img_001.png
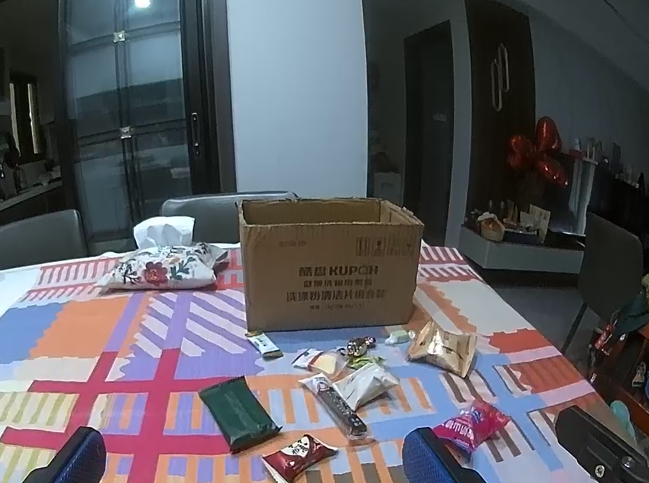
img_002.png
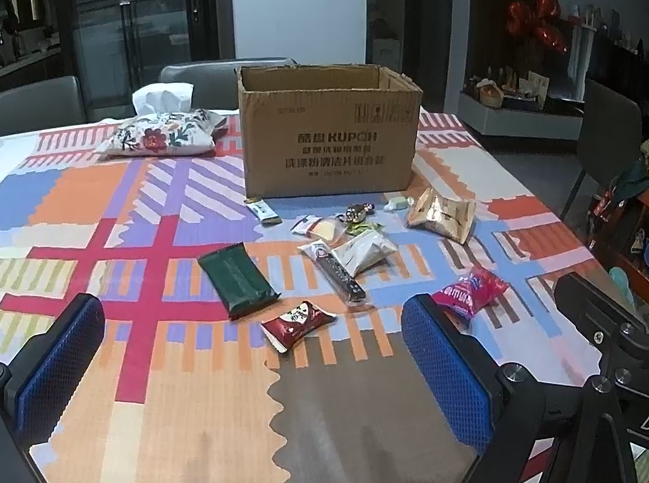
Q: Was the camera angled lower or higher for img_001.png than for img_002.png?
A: higher
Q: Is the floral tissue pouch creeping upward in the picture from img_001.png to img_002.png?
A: yes
